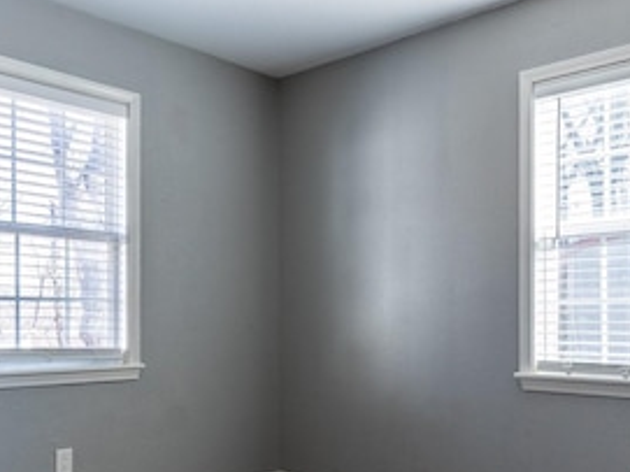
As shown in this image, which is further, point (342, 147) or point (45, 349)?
point (342, 147)

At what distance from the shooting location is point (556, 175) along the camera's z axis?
328 cm

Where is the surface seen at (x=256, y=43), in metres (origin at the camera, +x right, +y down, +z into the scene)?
(-0.31, -1.02, 3.99)

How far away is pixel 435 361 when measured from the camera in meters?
3.59

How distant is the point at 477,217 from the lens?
3.50 meters

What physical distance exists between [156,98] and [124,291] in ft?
3.40

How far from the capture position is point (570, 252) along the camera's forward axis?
3185 millimetres

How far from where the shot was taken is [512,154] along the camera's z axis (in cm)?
341

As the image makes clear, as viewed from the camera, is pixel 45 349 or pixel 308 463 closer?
pixel 45 349

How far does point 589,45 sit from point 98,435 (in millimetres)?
2884

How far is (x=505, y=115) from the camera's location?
3.46 meters

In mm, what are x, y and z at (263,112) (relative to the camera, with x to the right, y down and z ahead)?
(-312, -726, 4446)

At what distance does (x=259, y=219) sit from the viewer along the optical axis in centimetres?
435

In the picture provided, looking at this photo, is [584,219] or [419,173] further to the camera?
[419,173]

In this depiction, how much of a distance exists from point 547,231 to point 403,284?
83cm

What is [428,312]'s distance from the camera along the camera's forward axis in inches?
144

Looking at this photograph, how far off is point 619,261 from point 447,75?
4.24 ft

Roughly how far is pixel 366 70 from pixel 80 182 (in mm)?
1662

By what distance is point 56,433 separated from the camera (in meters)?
3.25

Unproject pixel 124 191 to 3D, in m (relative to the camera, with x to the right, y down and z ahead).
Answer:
(-0.98, -0.21, 3.69)

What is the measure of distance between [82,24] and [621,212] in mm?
2638
